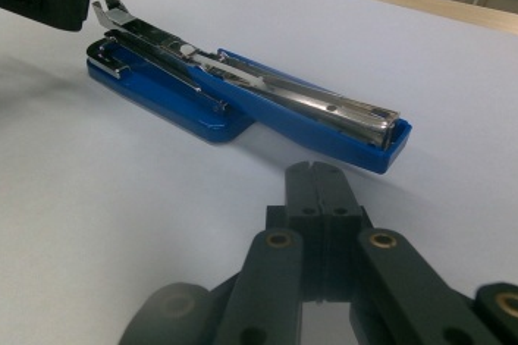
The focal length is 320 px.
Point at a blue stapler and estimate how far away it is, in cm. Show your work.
Pixel: (214, 91)
Endpoints: (222, 141), (253, 62)
Apparent size = sqrt((253 - 222)**2 + (141 - 62)**2) = 85 px
Real size ~ 4.5 cm
Depth = focal length * real size / apparent size = 320 * 4.5 / 85 = 16.9 cm
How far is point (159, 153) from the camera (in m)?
0.17
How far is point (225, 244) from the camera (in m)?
0.13
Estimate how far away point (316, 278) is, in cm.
7.4
